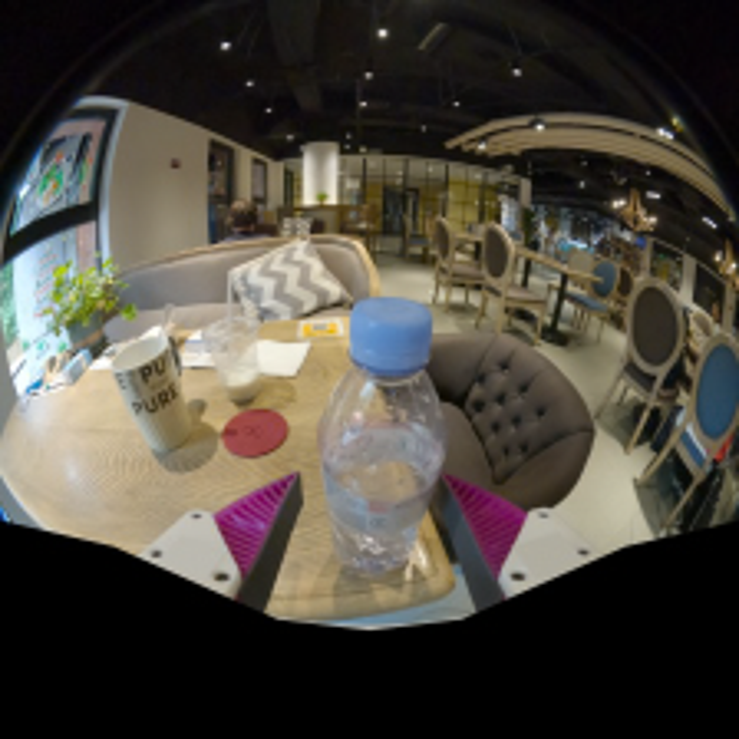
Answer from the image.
Q: From the camera, how far is point [598, 361]?
A: 2.12 metres.
Q: Would you say point [209, 483] or point [407, 288] is farther from the camera?
A: Point [407, 288].
Q: what depth is point [249, 417] at
A: 0.37 metres.
Q: Out of point [315, 196] and point [404, 216], which one is the farther away?
A: Point [404, 216].
Q: Tell me how far into the scene point [381, 546] sits, measured from the camera.
A: 0.14 metres.
Q: In three-dimensional space, how far apart are point [598, 361] and point [407, 288]?
A: 2.51 metres.
